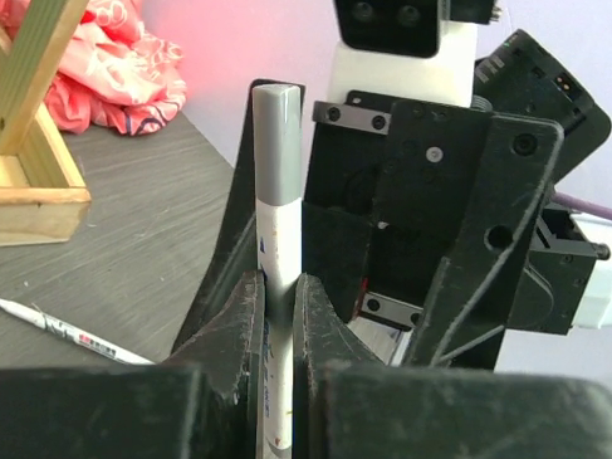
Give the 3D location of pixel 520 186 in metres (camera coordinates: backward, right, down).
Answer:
(-0.162, 0.069, -0.014)

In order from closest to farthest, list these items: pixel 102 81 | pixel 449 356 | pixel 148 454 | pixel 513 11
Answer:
1. pixel 148 454
2. pixel 449 356
3. pixel 102 81
4. pixel 513 11

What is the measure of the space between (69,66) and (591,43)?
0.55 meters

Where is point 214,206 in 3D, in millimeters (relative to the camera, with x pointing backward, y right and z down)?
(-597, -112, -28)

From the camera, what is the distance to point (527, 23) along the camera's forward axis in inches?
22.44

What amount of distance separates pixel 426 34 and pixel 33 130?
1.177 feet

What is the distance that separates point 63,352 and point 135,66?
0.35 meters

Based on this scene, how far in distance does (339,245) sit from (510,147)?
0.08 m

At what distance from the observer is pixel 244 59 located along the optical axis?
70.6 centimetres

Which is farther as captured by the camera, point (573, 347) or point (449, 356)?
point (573, 347)

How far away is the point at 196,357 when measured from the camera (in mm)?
84

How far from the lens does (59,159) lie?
0.39m

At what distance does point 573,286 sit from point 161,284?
0.34m

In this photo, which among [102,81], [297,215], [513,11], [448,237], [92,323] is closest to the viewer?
[297,215]

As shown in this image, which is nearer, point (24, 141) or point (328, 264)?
point (328, 264)

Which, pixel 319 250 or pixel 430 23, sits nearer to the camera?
pixel 430 23

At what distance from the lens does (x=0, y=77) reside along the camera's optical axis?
1.327ft

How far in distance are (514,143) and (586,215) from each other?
17.1 centimetres

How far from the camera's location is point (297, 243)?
13.0 cm

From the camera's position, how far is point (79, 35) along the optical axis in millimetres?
484

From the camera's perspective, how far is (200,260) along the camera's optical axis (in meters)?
0.51

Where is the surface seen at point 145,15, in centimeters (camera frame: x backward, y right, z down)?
(-74.4, -24.8, -32.9)

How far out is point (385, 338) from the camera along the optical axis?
0.66 meters
